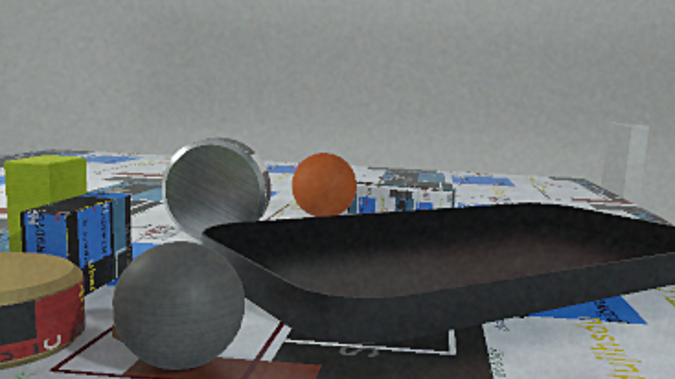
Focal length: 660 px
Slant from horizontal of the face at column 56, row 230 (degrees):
90
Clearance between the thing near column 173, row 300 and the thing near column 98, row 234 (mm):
85
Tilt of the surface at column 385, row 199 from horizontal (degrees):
89
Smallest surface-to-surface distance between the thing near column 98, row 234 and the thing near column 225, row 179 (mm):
88
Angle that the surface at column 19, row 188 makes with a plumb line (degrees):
0
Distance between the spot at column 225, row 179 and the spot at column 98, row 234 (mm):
144
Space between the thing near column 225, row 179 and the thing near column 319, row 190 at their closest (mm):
82
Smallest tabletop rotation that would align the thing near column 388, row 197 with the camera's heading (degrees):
71
